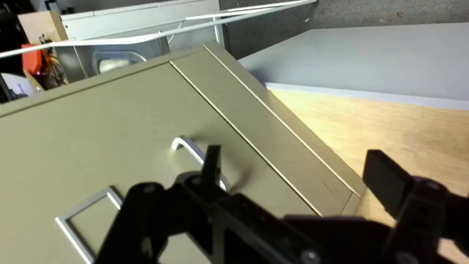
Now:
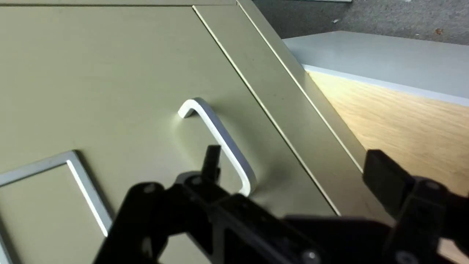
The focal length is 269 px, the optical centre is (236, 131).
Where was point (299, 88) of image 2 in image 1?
[264, 106]
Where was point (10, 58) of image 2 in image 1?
[59, 136]
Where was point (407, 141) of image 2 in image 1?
[349, 132]
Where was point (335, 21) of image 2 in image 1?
[306, 20]
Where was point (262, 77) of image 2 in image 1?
[231, 104]
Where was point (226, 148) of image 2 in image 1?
hidden
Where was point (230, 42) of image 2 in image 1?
[203, 82]
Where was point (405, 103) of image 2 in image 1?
[340, 105]
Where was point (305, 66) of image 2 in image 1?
[267, 84]
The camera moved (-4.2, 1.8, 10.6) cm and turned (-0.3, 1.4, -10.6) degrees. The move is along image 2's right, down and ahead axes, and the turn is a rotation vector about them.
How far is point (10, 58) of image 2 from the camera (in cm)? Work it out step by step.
Same point in image 1: (59, 136)
Lens distortion: small
With the camera's turn undone = (59, 136) rotated by (0.3, -1.4, 10.6) degrees = (52, 101)
Disparity in y = 101 - 58 = 43 px
Pixels from centre = 101 - 131 = -30 px
Depth = (focal length × move down - pixels from centre × move ahead) / disparity = (269 × 1.8 - (-30) × 10.6) / 43 = (484.2 - (-318)) / 43 = 802.2 / 43 = 18.7 cm
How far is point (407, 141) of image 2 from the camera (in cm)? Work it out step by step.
Same point in image 1: (349, 132)
Lens distortion: small
With the camera's turn undone = (349, 132) rotated by (0.3, -1.4, 10.6) degrees = (339, 151)
Disparity in x = 339 - 407 = -68 px
Pixels from centre = 339 - 236 = 103 px
Depth = (focal length × move right - pixels from centre × move ahead) / disparity = (269 × (-4.2) - 103 × 10.6) / (-68) = (-1129.8 - 1091.8) / (-68) = -2221.6 / (-68) = 32.7 cm
